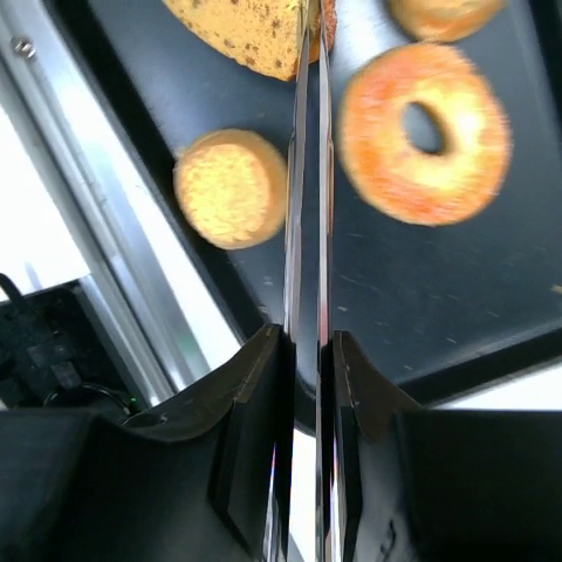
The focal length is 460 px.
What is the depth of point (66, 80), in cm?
26.6
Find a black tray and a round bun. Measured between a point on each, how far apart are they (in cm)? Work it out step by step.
Black tray: at (500, 294), depth ≈ 29.8 cm
Round bun: at (232, 189), depth ≈ 24.2 cm
Gap across the image ≈ 17.2 cm
Depth gap = 29.8 - 24.2 = 5.6 cm
Straight-line distance = sqrt(gap across the image^2 + depth gap^2) = sqrt(17.2^2 + 5.6^2) = 18.1 cm
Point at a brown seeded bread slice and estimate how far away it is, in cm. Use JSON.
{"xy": [244, 28], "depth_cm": 20.0}
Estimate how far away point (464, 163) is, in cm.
23.5
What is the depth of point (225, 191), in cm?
24.2
